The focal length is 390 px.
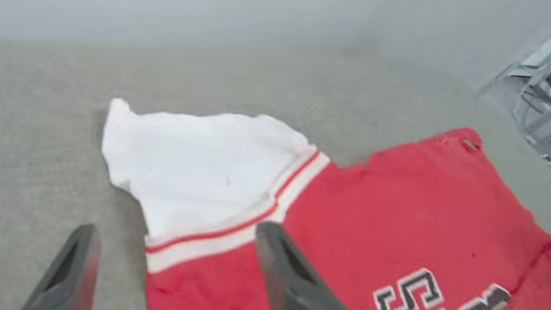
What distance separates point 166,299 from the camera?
7.50 inches

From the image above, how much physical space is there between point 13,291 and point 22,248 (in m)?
0.022

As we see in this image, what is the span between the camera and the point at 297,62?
0.473 meters

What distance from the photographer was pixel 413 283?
29.7 centimetres

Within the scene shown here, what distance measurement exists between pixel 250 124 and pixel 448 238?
0.612 ft

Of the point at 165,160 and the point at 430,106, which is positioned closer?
the point at 165,160

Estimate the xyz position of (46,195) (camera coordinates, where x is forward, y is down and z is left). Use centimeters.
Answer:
(19.6, 2.2, 12.6)

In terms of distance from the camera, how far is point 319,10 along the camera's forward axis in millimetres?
678

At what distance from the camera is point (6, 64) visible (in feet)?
0.816

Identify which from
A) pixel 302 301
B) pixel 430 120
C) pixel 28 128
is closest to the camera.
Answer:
pixel 302 301

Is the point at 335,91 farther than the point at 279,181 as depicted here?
Yes

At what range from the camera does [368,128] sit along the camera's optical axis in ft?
1.406

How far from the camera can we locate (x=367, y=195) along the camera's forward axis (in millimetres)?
334

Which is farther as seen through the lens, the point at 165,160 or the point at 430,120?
the point at 430,120

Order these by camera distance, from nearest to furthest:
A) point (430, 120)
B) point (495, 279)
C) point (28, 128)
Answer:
point (28, 128) < point (495, 279) < point (430, 120)

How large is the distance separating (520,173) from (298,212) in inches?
16.72

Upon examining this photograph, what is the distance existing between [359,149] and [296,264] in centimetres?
30.6

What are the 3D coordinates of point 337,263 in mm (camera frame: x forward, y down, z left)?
(271, 71, -39)

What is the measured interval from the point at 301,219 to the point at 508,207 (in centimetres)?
26.4

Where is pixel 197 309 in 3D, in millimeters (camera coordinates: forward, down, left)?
(196, 79, 39)

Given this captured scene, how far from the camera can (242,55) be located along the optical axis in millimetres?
420

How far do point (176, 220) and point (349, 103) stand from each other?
0.283m

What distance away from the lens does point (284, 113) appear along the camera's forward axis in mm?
371
